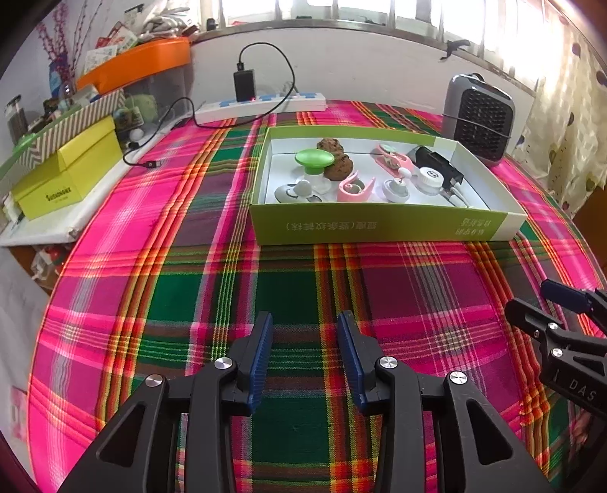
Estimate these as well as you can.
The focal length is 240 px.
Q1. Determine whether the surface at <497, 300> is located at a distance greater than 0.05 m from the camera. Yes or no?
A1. Yes.

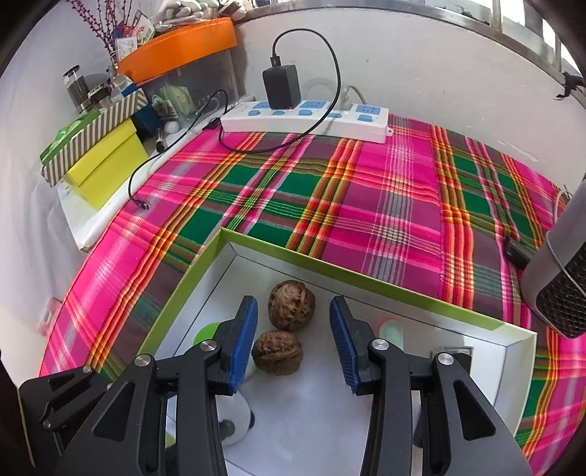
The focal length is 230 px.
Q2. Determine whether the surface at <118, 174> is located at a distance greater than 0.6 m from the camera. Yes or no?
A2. No.

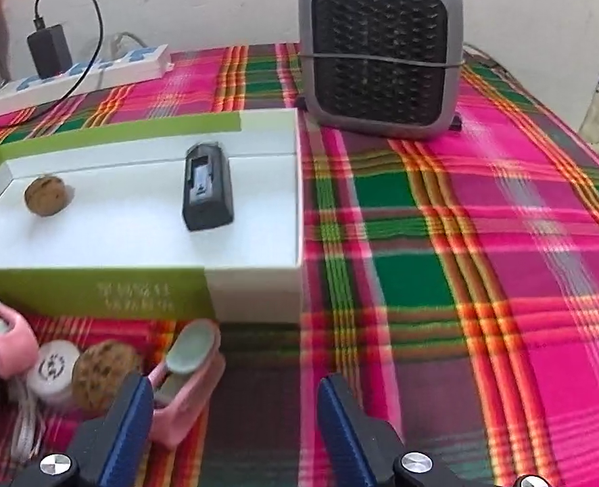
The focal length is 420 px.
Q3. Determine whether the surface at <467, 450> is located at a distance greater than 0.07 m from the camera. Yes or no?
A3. Yes.

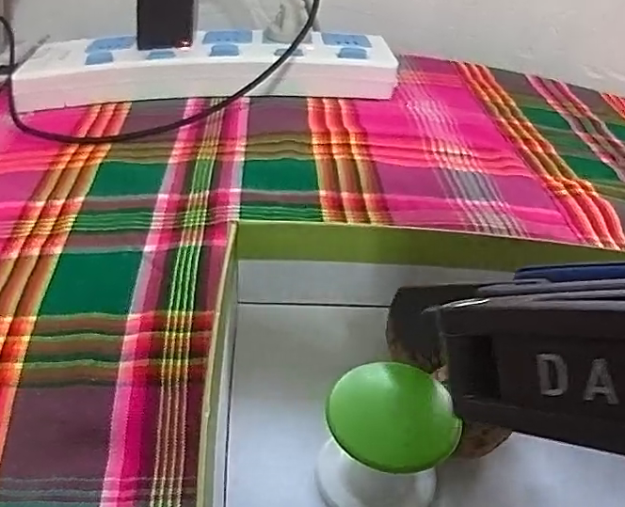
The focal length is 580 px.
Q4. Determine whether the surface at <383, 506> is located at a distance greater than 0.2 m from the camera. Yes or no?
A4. No.

